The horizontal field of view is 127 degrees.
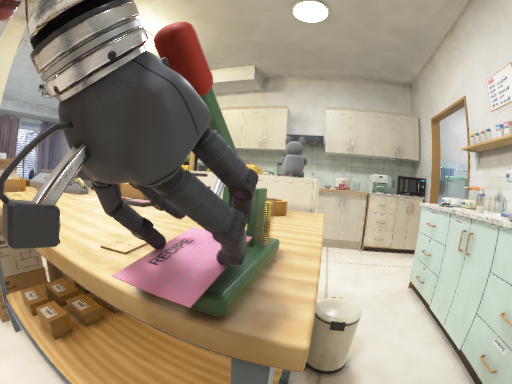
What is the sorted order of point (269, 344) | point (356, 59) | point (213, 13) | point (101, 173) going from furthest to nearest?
1. point (356, 59)
2. point (213, 13)
3. point (269, 344)
4. point (101, 173)

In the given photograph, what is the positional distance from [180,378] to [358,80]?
4.62 metres

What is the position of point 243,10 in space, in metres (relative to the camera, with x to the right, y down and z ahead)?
(-0.149, -2.164, 2.172)

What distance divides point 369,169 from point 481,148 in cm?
230.8

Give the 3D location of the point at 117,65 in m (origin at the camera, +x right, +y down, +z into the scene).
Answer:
(-0.059, -0.054, 0.077)

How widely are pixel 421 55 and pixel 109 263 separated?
395.0 cm

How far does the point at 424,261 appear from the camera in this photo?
1.60 metres

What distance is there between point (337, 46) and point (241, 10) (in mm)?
1471

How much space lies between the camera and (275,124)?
3.83 metres

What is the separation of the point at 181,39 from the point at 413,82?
464.0 cm

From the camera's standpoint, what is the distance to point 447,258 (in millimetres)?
1220

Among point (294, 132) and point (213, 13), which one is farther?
point (294, 132)

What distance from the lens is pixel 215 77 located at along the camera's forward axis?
3909 mm

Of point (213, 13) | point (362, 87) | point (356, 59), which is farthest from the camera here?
point (362, 87)

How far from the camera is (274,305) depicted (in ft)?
0.63

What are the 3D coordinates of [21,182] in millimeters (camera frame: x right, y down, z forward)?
(-1088, -44, 680)

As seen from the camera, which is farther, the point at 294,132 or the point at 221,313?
the point at 294,132

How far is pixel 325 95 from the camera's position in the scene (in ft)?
12.66

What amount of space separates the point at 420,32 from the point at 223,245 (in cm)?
338.7

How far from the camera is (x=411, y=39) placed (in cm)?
209.5

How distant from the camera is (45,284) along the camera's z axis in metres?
0.85

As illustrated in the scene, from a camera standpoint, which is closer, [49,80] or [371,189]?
[49,80]

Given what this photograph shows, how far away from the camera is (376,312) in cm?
150.3
